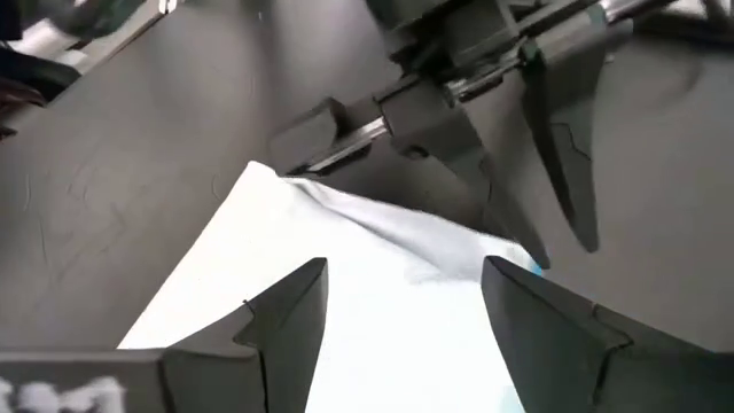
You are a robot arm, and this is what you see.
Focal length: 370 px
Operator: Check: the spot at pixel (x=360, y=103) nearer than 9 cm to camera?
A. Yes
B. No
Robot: B
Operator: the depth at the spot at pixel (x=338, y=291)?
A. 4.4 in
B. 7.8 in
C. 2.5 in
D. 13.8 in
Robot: B
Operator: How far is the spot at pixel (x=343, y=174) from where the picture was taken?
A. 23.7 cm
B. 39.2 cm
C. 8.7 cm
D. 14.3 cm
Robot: A
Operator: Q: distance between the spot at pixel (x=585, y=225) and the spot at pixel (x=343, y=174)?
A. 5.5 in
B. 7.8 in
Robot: A
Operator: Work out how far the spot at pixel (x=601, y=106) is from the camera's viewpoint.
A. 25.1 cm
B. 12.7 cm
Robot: A
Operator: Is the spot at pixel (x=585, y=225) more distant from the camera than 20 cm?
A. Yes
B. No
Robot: B
